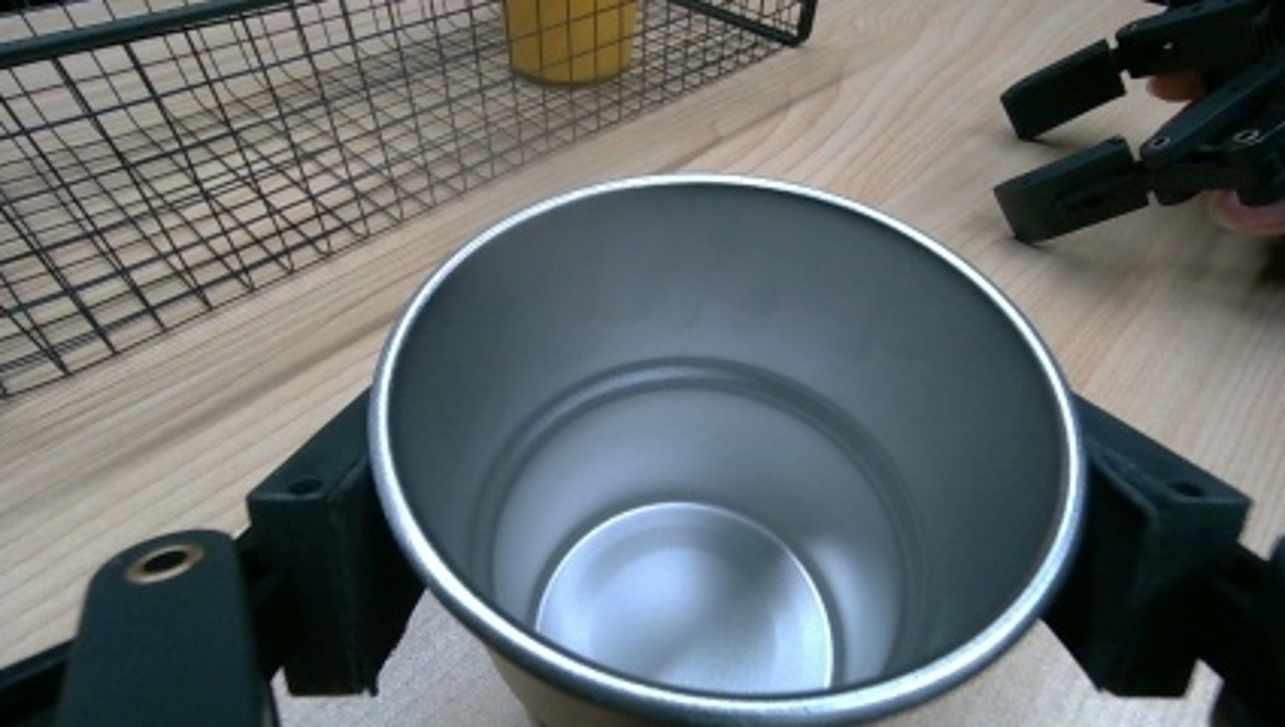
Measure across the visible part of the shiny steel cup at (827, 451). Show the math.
Real size ≈ 6.6 cm
Opposite edges: (371, 451), (1083, 451)
Apparent size = 1083 - 371 = 712 px
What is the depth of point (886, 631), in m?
0.097
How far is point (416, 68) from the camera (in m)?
0.313
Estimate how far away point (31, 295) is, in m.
0.202
